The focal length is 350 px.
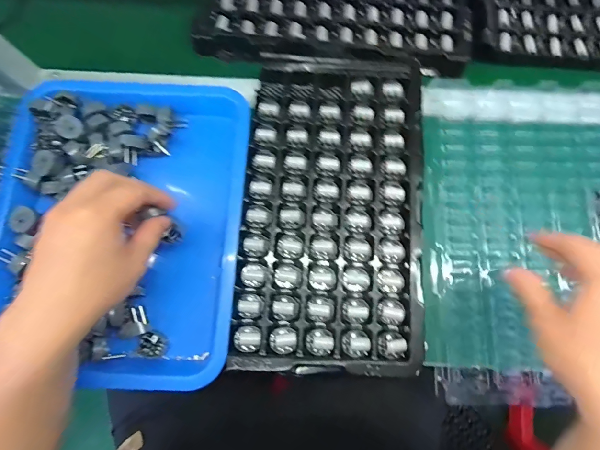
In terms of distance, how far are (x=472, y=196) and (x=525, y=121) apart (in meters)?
0.12

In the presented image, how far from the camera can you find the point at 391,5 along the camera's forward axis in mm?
459

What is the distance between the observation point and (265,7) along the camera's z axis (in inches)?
18.99

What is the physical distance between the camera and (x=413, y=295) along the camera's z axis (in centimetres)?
35.3

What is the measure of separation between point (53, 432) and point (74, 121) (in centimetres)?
31.8

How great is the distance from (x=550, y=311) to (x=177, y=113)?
16.73 inches

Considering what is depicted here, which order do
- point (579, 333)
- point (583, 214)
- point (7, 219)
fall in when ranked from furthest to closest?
point (7, 219) → point (583, 214) → point (579, 333)

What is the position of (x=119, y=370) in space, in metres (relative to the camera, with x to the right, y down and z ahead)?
(-0.180, 0.146, 0.368)

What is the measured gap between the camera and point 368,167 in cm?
39.4

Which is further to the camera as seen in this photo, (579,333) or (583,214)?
(583,214)

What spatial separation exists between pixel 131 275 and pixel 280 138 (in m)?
0.21

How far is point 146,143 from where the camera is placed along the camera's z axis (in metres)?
0.42

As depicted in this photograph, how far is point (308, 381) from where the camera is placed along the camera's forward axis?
1.664 ft

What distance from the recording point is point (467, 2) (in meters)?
0.44

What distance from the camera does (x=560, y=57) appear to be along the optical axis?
0.43m

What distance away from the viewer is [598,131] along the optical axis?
0.40 metres

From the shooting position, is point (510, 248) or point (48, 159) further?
point (48, 159)

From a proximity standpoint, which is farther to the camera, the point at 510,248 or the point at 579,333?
the point at 510,248

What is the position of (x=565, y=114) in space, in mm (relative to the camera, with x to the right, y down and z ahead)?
(326, -135, 399)

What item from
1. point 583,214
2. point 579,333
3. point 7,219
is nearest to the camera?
point 579,333

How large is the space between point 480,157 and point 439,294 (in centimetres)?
17.3

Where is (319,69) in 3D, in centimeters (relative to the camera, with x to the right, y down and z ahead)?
(2.5, -18.4, 41.1)

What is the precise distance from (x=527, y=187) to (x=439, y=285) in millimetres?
159
